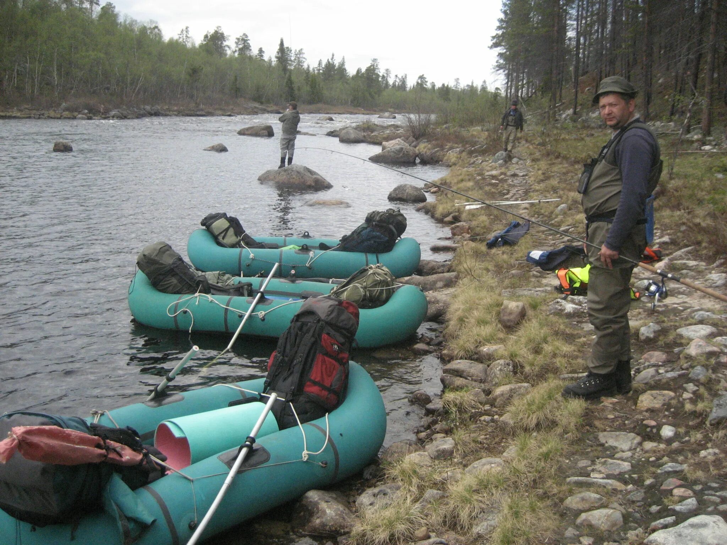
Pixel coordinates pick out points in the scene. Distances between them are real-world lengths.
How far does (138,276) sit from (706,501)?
605 centimetres

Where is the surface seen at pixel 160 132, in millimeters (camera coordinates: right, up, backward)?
(-10303, 7107, -29828)

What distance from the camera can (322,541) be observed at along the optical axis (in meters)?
3.37

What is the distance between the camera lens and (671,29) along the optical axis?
49.8 ft

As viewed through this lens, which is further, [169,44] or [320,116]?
[169,44]

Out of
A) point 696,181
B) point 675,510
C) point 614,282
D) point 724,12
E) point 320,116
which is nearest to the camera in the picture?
point 675,510

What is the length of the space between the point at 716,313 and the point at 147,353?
17.4 ft

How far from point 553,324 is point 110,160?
16.8 m

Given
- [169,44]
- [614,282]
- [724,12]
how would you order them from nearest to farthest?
[614,282] → [724,12] → [169,44]

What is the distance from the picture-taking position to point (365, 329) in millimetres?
6105

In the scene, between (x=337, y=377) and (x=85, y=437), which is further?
(x=337, y=377)

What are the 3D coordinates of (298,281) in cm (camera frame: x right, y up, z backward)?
(-79, -11, -709)

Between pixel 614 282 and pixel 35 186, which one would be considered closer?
pixel 614 282

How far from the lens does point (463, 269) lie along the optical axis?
7.94 meters

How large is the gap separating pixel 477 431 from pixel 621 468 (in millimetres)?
1174

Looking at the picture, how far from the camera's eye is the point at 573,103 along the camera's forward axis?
1072 inches

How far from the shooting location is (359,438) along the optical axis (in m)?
4.00

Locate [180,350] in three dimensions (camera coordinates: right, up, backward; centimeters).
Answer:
(-196, -84, -629)

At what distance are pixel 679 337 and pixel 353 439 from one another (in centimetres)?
251

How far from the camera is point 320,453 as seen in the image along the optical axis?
3.79 metres

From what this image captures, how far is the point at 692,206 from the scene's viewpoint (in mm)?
7328

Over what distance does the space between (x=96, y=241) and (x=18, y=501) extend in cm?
785

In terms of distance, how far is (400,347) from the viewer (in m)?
6.35
